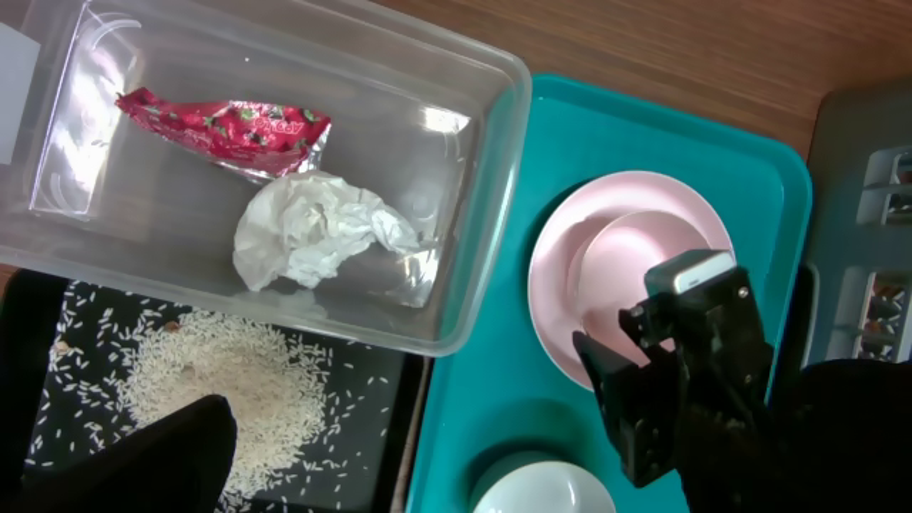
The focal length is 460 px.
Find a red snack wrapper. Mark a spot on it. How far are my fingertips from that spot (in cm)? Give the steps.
Where the fingertips would meet: pixel (453, 421), depth: about 9.5 cm
Red snack wrapper: pixel (258, 137), depth: about 32.6 cm
Ahead = object depth - fingertip depth = 32.6 - 9.5 = 23.1 cm
Right of the fingertips: about -14.0 cm
Down from the fingertips: about -11.9 cm
Straight-line distance = sqrt(ahead^2 + right^2 + down^2) = sqrt(23.1^2 + (-14.0)^2 + (-11.9)^2) = 29.5 cm
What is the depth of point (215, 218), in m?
0.34
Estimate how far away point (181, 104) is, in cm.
30.6
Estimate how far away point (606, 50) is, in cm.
39.3
